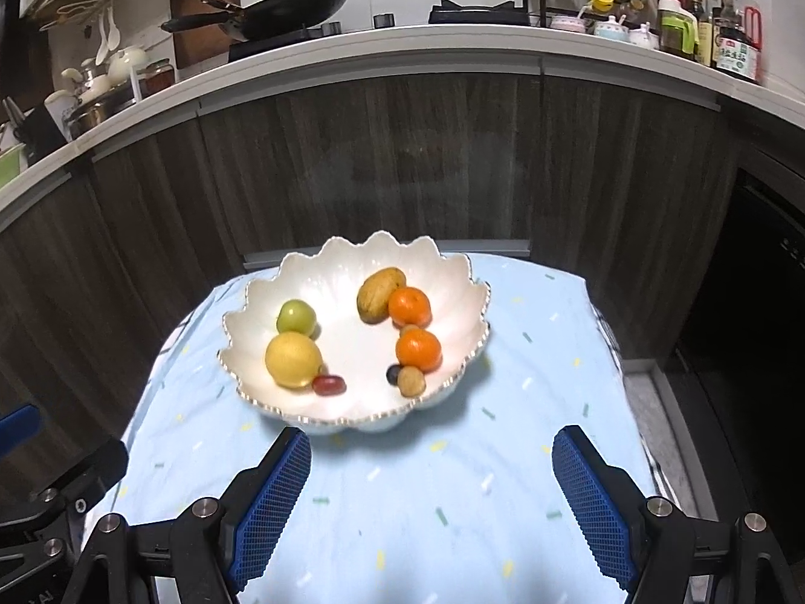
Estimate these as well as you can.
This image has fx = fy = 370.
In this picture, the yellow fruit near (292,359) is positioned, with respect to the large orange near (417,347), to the left.
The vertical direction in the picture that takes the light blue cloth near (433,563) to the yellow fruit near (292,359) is up.
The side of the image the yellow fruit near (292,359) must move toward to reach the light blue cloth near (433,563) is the right.
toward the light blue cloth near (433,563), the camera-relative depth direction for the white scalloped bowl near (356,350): closer
